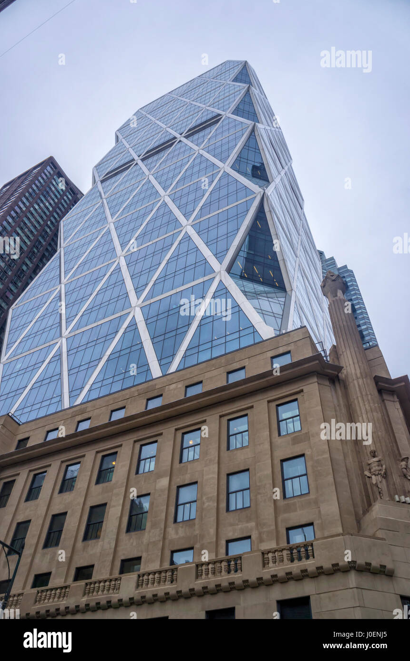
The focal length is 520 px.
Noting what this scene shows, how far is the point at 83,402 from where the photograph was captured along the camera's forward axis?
48416 mm

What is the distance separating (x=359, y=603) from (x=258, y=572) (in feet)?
14.3

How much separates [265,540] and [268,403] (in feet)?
26.7

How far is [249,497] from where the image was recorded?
85.4 ft

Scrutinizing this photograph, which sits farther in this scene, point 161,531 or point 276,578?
point 161,531

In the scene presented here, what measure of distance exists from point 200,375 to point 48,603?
16.0 meters

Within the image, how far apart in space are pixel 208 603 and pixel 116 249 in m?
60.9

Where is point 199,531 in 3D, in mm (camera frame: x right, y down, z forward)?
(-299, 10112, 25991)

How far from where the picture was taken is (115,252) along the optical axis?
7606 centimetres

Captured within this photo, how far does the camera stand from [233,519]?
25.5 m

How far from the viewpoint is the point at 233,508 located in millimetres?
26083

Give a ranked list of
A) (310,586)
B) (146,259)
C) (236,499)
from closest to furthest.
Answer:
1. (310,586)
2. (236,499)
3. (146,259)

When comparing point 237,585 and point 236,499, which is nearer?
point 237,585

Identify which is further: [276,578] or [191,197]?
[191,197]

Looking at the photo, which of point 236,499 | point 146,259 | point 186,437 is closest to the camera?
point 236,499

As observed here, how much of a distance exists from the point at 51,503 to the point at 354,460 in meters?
19.4

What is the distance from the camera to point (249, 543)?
24443mm

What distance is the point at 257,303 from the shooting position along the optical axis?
47.1m

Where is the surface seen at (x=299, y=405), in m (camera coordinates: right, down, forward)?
(5.18, 4.09, 28.30)

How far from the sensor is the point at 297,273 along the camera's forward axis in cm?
6611

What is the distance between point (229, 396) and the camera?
31.1 m

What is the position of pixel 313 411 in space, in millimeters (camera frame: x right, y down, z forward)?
(5729, 4232, 27172)

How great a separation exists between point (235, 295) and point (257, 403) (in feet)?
66.2
